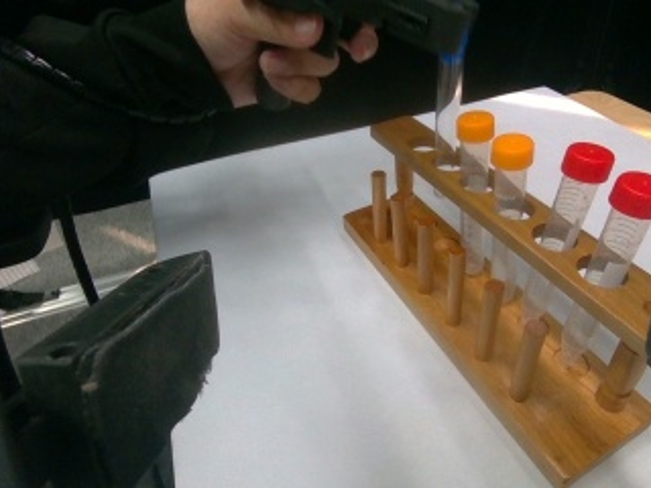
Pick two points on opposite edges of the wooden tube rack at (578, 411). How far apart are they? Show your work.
True size ≈ 24.8 cm
Opposite edges: (393, 121), (641, 430)
Apparent size = √((641 - 393)² + (430 - 121)²) = 396 px
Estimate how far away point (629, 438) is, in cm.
22.2
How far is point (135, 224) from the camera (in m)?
1.456
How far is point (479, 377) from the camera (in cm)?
24.5
